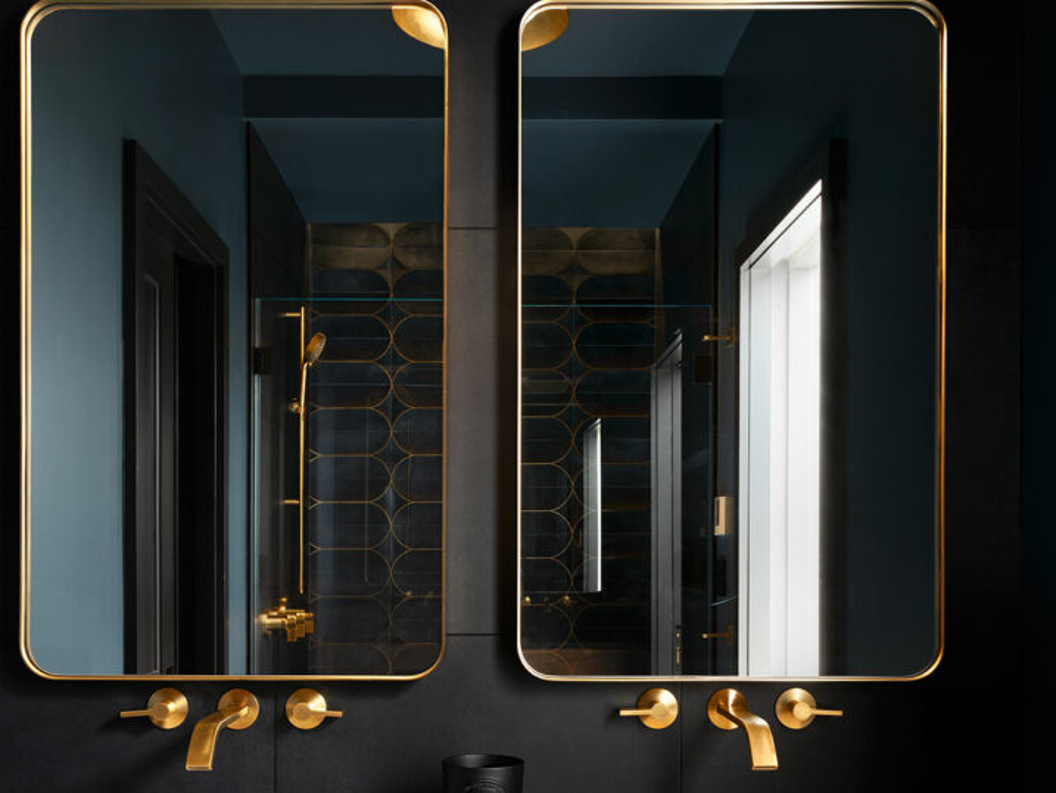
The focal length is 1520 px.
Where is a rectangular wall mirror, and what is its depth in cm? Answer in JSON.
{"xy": [236, 336], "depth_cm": 207.2}
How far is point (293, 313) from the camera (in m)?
2.063
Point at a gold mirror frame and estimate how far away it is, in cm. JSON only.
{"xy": [419, 28], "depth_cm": 206.8}
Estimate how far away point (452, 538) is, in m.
2.088
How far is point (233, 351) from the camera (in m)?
2.074
